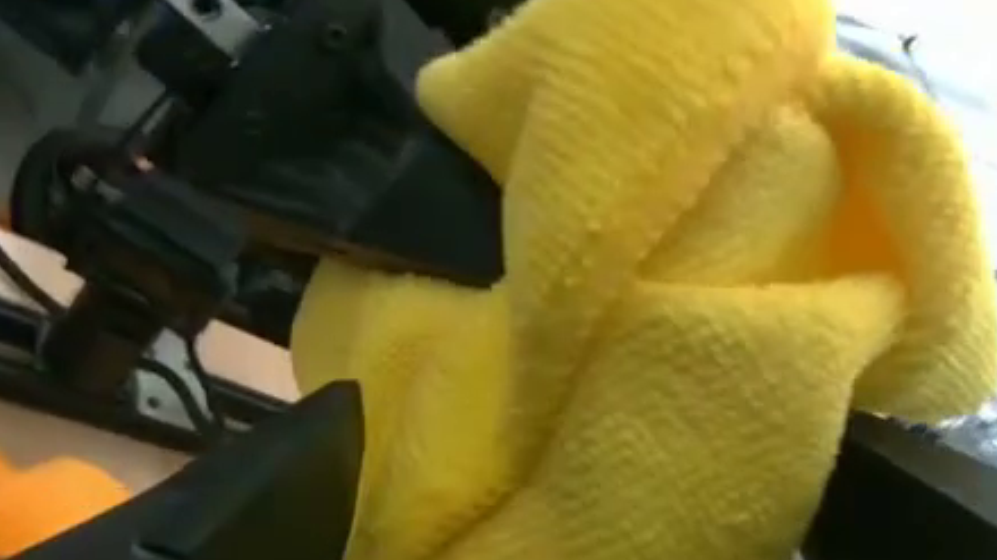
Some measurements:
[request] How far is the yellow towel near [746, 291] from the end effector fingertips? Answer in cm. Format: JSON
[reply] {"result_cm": 3.7}
